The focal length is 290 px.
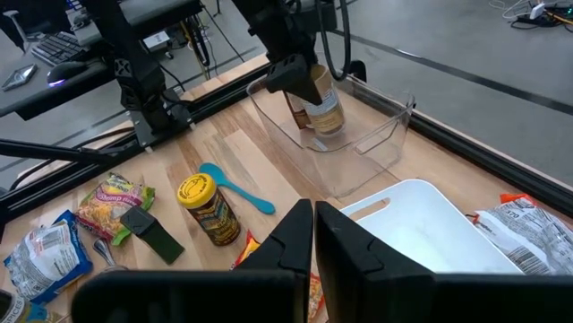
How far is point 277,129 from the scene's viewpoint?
509 millimetres

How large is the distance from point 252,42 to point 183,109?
2.923 metres

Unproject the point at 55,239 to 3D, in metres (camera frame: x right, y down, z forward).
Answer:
(-0.354, 0.116, 0.441)

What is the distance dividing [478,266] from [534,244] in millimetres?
57

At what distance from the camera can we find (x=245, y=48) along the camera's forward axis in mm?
3248

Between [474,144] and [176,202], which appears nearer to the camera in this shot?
[474,144]

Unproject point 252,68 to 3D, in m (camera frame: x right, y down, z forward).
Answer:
(-0.096, -0.260, 0.805)

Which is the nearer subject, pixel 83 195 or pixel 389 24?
pixel 83 195

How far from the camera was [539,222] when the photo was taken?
300 mm

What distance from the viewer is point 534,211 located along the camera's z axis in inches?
12.20

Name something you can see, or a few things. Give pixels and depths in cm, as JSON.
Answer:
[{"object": "yellow-capped bottle", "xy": [205, 205], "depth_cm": 36.3}, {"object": "jar", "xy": [322, 109], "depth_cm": 46.6}, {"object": "bin", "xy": [376, 135], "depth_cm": 38.0}, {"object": "blue spoon", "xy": [238, 190], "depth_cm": 49.5}]

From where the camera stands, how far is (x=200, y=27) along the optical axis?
5.318ft

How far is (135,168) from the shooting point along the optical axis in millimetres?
610

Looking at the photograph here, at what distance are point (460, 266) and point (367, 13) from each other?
140.01 inches

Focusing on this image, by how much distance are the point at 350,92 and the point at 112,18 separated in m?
0.454

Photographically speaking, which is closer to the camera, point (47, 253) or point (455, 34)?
point (47, 253)

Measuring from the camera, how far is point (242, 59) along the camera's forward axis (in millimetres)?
3120

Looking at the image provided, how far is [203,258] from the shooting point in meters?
0.419
